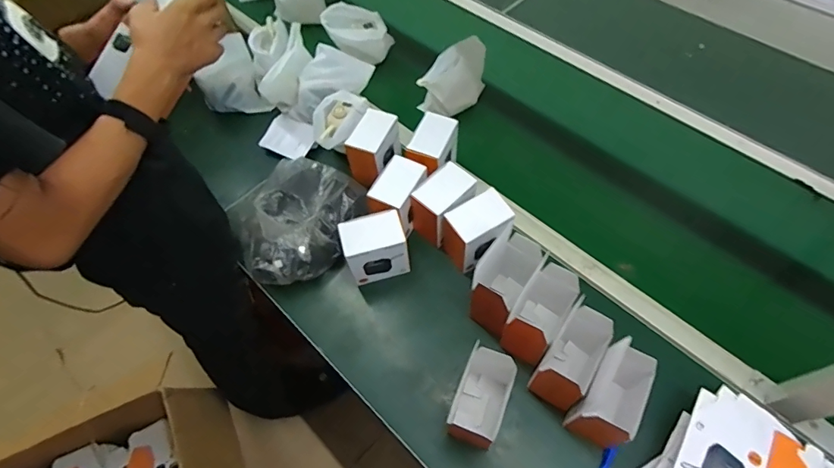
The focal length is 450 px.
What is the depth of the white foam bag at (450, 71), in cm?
91.9
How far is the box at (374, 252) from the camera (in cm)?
75.0
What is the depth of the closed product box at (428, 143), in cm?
82.3
